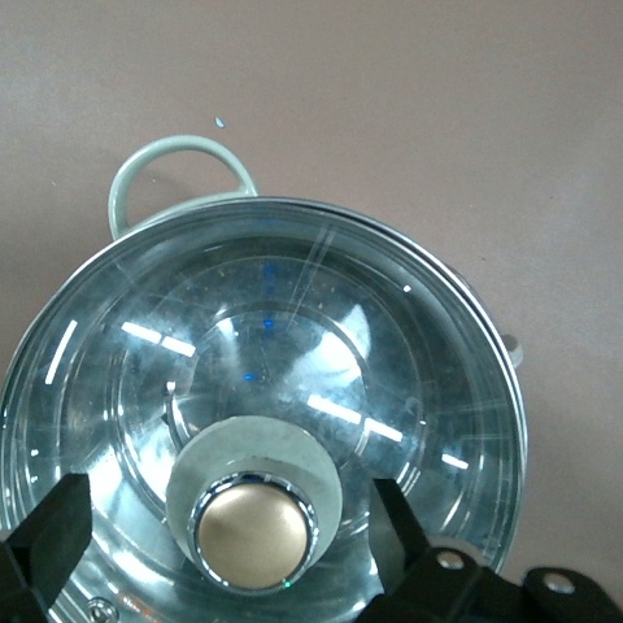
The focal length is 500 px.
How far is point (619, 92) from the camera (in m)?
0.339
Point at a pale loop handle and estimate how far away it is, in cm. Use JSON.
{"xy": [168, 146], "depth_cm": 27.1}
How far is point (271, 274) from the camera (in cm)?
30.0
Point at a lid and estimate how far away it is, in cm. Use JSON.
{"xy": [288, 310], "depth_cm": 33.0}
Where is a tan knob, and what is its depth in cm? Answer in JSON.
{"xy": [253, 528], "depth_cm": 17.3}
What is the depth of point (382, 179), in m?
0.347
